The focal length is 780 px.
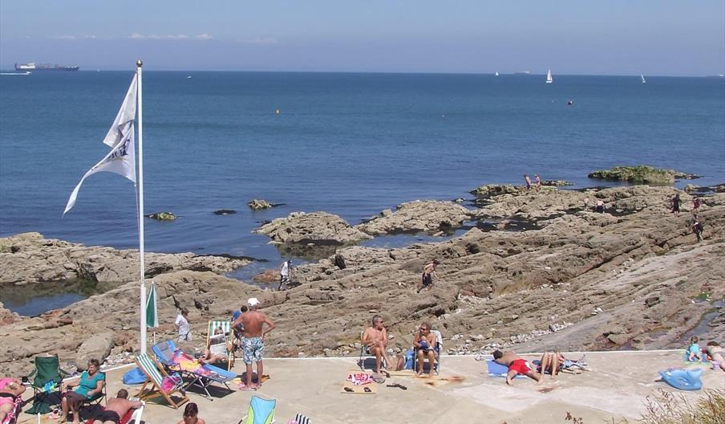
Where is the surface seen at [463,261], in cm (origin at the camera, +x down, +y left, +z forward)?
(166, -342, 2628)

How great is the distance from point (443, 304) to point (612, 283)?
18.0ft

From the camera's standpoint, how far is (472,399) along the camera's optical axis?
12320 millimetres

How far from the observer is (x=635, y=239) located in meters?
27.0

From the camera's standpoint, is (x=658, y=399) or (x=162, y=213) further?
(x=162, y=213)

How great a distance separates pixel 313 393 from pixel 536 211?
30.5 m

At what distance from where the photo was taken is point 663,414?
34.3ft

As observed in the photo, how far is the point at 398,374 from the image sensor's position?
13422 mm

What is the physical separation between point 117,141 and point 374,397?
590 cm

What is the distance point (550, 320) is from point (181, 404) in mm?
11530

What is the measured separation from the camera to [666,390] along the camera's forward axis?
12.8 meters

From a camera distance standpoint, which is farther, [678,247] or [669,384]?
[678,247]

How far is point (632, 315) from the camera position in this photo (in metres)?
19.3

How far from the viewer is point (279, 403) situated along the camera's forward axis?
12148mm

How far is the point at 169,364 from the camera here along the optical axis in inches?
483

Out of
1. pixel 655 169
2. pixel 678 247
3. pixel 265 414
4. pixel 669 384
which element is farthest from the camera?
pixel 655 169

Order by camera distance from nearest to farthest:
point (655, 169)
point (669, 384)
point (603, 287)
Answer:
point (669, 384) → point (603, 287) → point (655, 169)

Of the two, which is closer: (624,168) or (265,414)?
(265,414)

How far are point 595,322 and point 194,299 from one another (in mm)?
11442

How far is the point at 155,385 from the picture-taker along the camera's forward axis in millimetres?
11766

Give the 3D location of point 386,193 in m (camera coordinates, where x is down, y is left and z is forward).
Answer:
(-1.17, -1.54, 50.78)

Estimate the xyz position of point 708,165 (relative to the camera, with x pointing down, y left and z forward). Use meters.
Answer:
(-3.93, -29.00, 65.38)

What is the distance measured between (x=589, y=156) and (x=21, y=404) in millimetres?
66815
